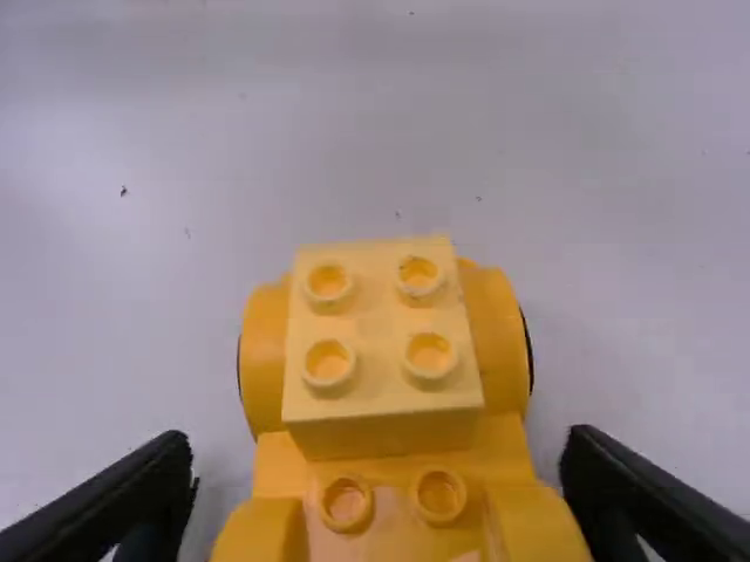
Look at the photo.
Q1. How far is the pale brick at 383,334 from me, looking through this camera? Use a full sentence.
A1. From the viewpoint of this photo, the pale brick at 383,334 is 81 mm away.

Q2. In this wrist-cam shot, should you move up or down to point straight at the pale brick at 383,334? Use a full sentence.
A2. As shown by the wrist cam, the gripper reaches the pale brick at 383,334 in aim by moving up.

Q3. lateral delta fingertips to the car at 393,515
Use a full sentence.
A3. The TCP must translate sideways to align with the car at 393,515, by 2 mm to the right.

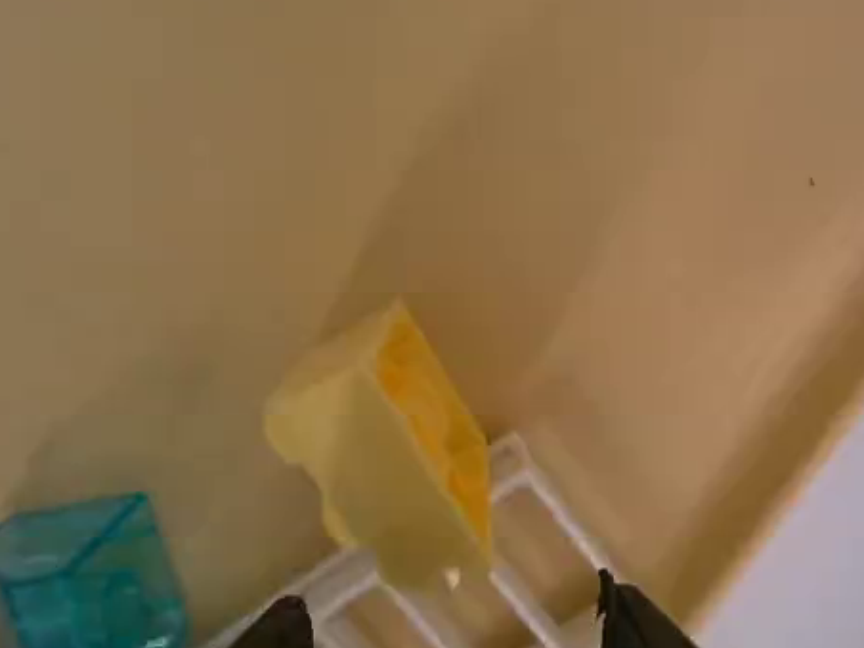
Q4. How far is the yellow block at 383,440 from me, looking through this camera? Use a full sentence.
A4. From the viewpoint of this photo, the yellow block at 383,440 is 90 mm away.

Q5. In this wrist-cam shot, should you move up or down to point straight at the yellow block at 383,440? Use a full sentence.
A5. As shown by the wrist cam, the gripper reaches the yellow block at 383,440 in aim by moving up.

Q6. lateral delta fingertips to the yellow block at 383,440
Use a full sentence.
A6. The TCP must translate sideways to align with the yellow block at 383,440, by 9 mm to the left.

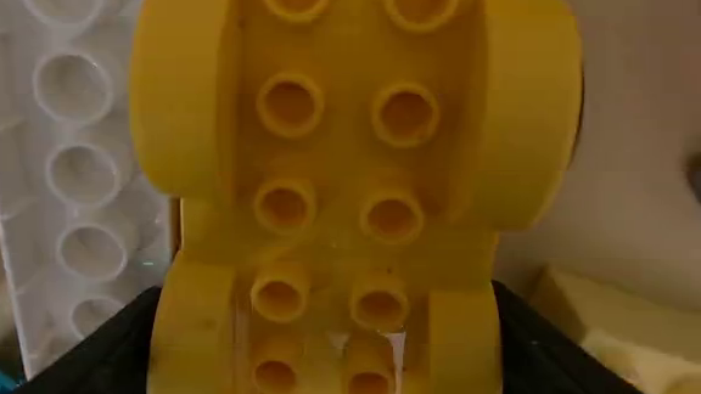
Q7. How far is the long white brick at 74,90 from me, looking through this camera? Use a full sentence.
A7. From the viewpoint of this photo, the long white brick at 74,90 is 81 mm away.

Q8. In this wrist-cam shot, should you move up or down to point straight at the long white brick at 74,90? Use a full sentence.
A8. As shown by the wrist cam, the gripper reaches the long white brick at 74,90 in aim by moving up.

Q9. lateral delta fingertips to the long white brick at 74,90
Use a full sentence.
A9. The TCP must translate sideways to align with the long white brick at 74,90, by 43 mm to the left.

